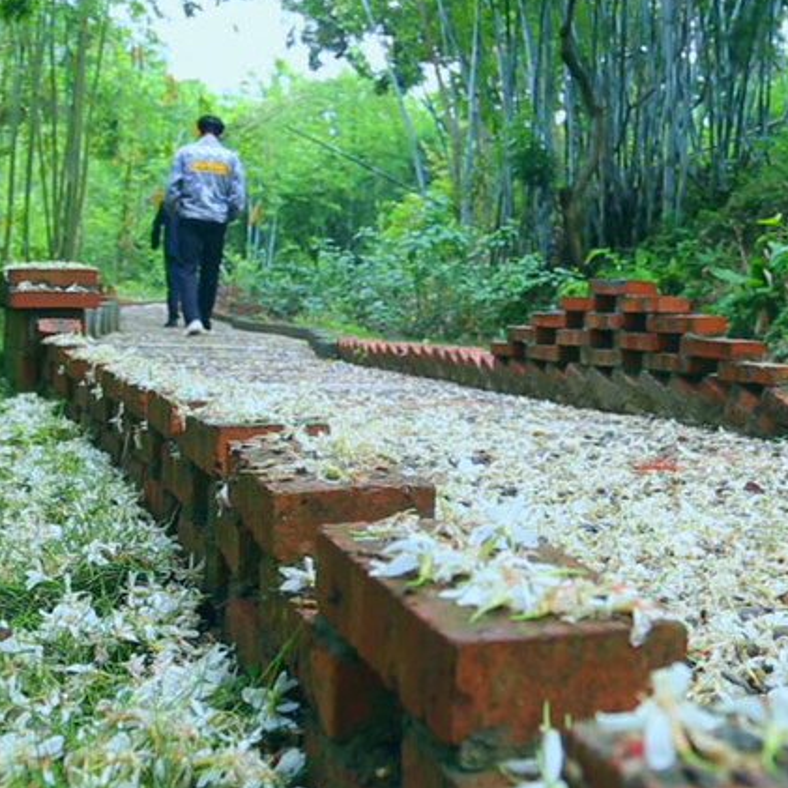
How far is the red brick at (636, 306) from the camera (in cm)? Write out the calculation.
Edge pixels: (617, 304), (659, 305)
Physical size ≈ 15.2 cm
Size in pixels = √((659 - 617)² + (305 - 304)²) = 42 px
Focal length ≈ 1100 px
Depth = focal length · physical size / size in pixels = 1100 · 15.2 / 42 = 398.1 cm
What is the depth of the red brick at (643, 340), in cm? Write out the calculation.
Edge pixels: (616, 341), (665, 343)
Physical size ≈ 17.4 cm
Size in pixels = √((665 - 616)² + (343 - 341)²) = 49 px
Depth = focal length · physical size / size in pixels = 1100 · 17.4 / 49 = 390.6 cm
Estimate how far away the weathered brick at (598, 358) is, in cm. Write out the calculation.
Edge pixels: (580, 356), (622, 359)
Physical size ≈ 16.0 cm
Size in pixels = √((622 - 580)² + (359 - 356)²) = 42 px
Depth = focal length · physical size / size in pixels = 1100 · 16.0 / 42 = 419.0 cm
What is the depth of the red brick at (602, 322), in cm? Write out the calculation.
Edge pixels: (584, 320), (624, 321)
Physical size ≈ 15.3 cm
Size in pixels = √((624 - 584)² + (321 - 320)²) = 40 px
Depth = focal length · physical size / size in pixels = 1100 · 15.3 / 40 = 420.8 cm
